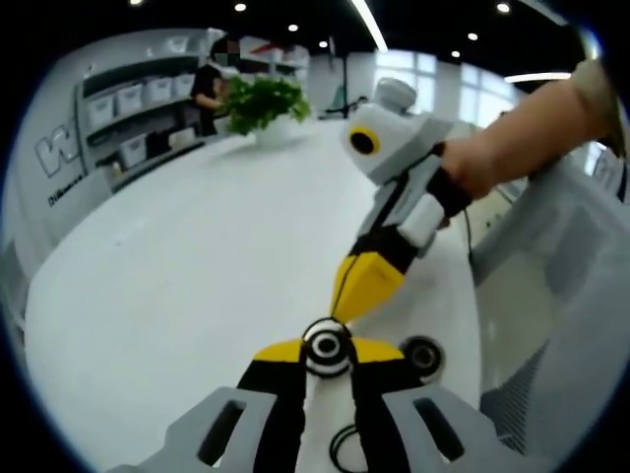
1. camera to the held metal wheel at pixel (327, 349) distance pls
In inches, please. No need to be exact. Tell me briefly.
The z-distance from the camera to the held metal wheel at pixel (327, 349) is 5 in.
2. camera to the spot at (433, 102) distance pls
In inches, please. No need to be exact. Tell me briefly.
The z-distance from the camera to the spot at (433, 102) is 136 in.
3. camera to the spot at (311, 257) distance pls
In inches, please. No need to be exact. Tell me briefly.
The z-distance from the camera to the spot at (311, 257) is 10 in.
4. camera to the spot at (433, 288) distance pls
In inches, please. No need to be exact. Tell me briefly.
The z-distance from the camera to the spot at (433, 288) is 8 in.
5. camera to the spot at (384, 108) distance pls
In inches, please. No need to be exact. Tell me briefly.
The z-distance from the camera to the spot at (384, 108) is 5 in.
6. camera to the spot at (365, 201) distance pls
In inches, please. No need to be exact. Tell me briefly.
The z-distance from the camera to the spot at (365, 201) is 14 in.
